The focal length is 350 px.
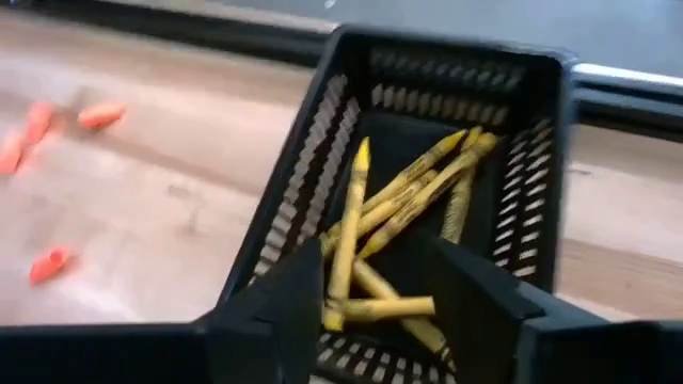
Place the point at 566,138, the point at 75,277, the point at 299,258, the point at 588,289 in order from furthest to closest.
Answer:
the point at 75,277
the point at 588,289
the point at 566,138
the point at 299,258

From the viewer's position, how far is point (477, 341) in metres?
0.07

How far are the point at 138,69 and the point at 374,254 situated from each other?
230 millimetres

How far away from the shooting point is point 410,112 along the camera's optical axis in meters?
0.20

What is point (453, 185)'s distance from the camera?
0.608ft

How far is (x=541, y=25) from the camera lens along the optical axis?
0.23 metres

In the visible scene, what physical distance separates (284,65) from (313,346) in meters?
0.20

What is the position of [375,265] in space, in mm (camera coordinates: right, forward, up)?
(14, 179, -38)

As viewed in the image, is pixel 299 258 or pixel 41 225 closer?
pixel 299 258

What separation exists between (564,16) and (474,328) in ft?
0.80

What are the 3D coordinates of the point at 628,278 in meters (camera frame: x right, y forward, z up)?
(0.132, 0.161, -0.041)

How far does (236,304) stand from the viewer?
0.06 metres

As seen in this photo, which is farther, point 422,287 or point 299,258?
point 422,287

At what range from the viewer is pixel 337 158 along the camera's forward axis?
0.635 feet

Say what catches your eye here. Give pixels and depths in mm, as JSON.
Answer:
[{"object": "black slotted plastic basket", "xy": [427, 97], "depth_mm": 190}]

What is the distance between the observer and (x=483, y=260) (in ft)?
0.28

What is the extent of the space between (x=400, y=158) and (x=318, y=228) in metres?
0.06

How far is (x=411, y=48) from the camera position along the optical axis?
0.17 m
